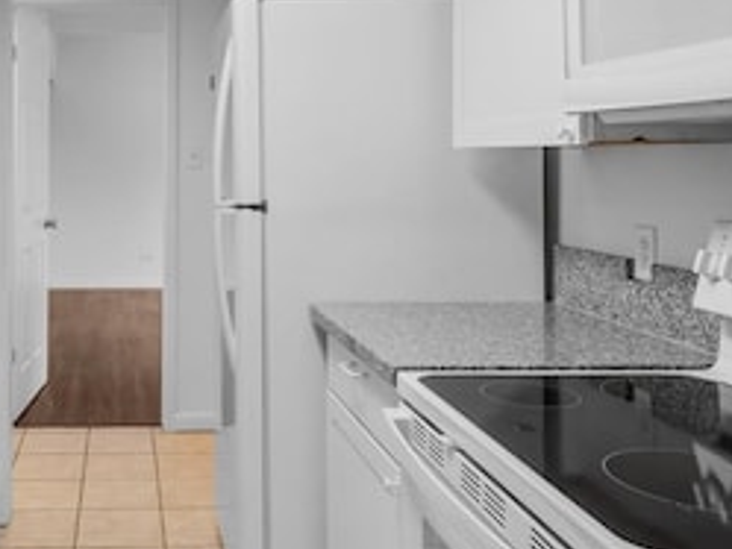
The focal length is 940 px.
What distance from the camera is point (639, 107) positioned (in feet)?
5.39

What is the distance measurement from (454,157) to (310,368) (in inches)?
26.6

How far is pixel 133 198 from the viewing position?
27.5 feet

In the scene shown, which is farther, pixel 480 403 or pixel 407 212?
pixel 407 212

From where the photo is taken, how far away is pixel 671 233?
89.2 inches

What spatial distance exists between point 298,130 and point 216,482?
5.32 ft

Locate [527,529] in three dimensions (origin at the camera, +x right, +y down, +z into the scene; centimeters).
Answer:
(19, 32, 127)

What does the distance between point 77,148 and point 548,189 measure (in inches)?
247

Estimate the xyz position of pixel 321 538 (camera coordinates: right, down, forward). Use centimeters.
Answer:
(-13, 71, 260)

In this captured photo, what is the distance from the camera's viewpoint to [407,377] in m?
1.82

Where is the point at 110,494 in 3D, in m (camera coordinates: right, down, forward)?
(-1.01, 0.87, 3.63)

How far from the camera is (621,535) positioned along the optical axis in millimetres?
1114

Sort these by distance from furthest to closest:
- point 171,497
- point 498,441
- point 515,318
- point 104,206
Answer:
1. point 104,206
2. point 171,497
3. point 515,318
4. point 498,441

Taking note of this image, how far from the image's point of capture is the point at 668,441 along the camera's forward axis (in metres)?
1.52

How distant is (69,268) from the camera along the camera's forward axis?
27.3 ft

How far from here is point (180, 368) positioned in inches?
178

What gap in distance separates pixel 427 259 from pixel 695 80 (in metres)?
1.20

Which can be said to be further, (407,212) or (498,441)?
(407,212)

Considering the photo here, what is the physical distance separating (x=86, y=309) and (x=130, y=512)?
14.8 feet

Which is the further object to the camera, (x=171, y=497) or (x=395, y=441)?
(x=171, y=497)

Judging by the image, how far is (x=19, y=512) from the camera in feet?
11.1

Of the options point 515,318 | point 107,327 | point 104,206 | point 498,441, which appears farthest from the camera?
point 104,206

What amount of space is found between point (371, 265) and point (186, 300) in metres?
2.01
